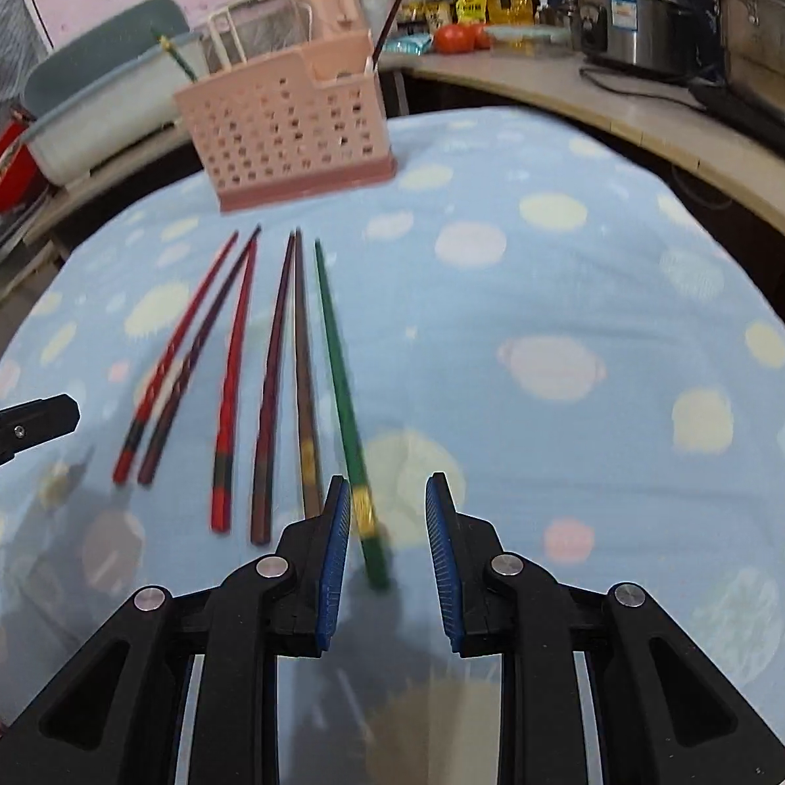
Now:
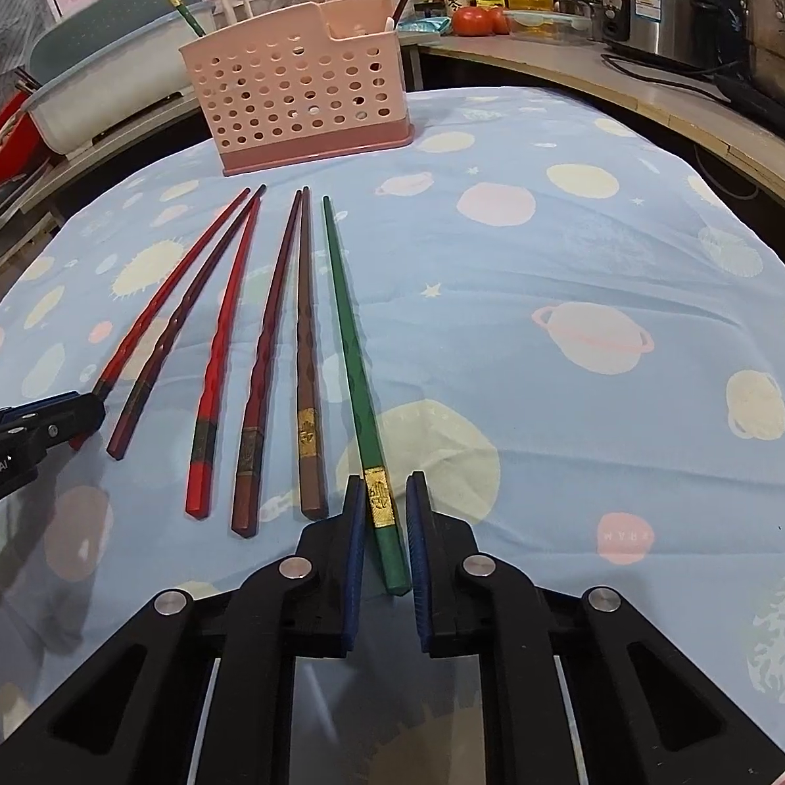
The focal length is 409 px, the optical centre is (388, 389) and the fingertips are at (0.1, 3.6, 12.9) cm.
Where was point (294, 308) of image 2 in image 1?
[292, 350]
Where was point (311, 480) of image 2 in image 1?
[313, 501]
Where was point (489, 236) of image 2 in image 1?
[463, 277]
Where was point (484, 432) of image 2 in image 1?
[455, 457]
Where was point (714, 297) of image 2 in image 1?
[671, 321]
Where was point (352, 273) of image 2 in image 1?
[342, 317]
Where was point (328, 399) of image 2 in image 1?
[323, 432]
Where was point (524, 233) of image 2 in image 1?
[495, 272]
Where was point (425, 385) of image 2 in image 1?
[406, 417]
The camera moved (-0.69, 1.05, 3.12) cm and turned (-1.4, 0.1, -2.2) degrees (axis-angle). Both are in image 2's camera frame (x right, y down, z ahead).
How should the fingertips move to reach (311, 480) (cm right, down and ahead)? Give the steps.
Same point in image 1: (313, 501)
Lens distortion: small
With the camera's turn undone = (313, 501) rotated by (1.4, -0.1, 2.2) degrees = (309, 487)
Shift in y = 487 − 480 = 7 px, too small to triangulate
Depth by eye ≈ 13.2 cm
Right of the camera = (x − centre x) × depth ÷ focal length = (311 − 388) × 13.2 ÷ 409 = -2.5 cm
Down from the camera = (y − centre y) × depth ÷ focal length = (480 − 389) × 13.2 ÷ 409 = 2.9 cm
Offset = (right, down, depth) − fingertips = (-2.5, 2.9, 13.2) − (0.1, 3.6, 12.9) = (-2.6, -0.7, 0.3) cm
Between the fingers? maybe
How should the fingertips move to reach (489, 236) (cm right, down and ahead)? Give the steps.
Same point in image 1: (463, 277)
Lens distortion: too large to triangulate
Depth by eye ≈ 20.4 cm
Right of the camera ≈ 5.4 cm
Down from the camera ≈ -8.2 cm
Offset = (right, down, depth) − fingertips = (5.4, -8.2, 20.4) − (0.1, 3.6, 12.9) = (5.3, -11.8, 7.5) cm
Between the fingers? no
